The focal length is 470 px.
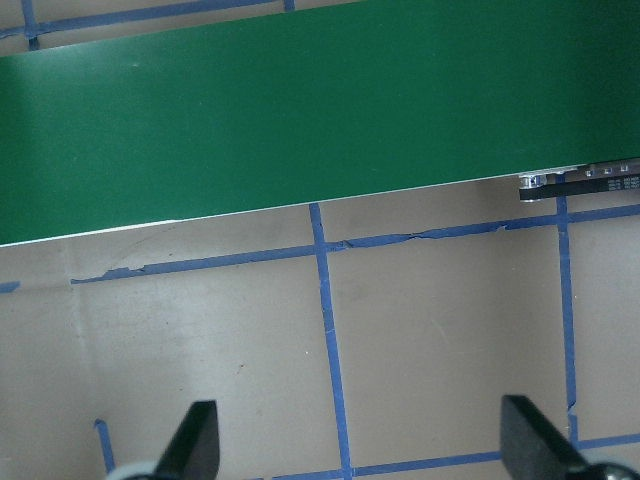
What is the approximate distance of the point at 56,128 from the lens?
0.372 m

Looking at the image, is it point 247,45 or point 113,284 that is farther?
point 113,284

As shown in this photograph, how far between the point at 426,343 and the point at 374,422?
9.9 centimetres

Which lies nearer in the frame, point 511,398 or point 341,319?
point 511,398

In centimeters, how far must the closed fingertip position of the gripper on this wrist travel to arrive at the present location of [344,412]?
34.1

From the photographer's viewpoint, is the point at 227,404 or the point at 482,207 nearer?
the point at 482,207

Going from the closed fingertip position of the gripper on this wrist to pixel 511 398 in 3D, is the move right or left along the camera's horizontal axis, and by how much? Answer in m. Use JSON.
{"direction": "right", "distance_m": 0.045}

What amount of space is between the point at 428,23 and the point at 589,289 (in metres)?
0.301

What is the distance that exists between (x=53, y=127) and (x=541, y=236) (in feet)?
1.462

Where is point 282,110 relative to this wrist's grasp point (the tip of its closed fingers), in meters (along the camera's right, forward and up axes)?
(-0.043, 0.209, 0.160)

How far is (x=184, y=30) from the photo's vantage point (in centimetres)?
36.2

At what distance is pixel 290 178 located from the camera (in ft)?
1.226

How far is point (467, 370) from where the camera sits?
47.3 cm

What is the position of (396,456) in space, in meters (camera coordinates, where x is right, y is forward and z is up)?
(0.078, 0.486, -0.226)

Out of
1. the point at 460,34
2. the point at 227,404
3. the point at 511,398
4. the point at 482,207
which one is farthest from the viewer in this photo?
the point at 227,404

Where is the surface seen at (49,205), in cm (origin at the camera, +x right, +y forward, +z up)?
(-22.2, 37.8, 2.8)

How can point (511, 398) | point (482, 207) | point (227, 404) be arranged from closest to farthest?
point (511, 398) → point (482, 207) → point (227, 404)

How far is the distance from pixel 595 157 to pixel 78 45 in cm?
41.8

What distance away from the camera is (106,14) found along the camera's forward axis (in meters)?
0.425

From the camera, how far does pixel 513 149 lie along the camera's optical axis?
36.9 centimetres

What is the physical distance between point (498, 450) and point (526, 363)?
0.098m

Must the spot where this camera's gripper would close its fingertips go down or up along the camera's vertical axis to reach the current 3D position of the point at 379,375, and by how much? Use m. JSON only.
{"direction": "down", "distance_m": 0.080}

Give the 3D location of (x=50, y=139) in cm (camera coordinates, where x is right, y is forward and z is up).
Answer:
(-21.9, 37.3, 8.1)

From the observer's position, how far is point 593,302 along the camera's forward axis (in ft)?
1.518

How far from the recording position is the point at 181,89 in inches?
14.49

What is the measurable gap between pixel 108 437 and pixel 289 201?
327 mm

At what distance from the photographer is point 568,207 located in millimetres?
450
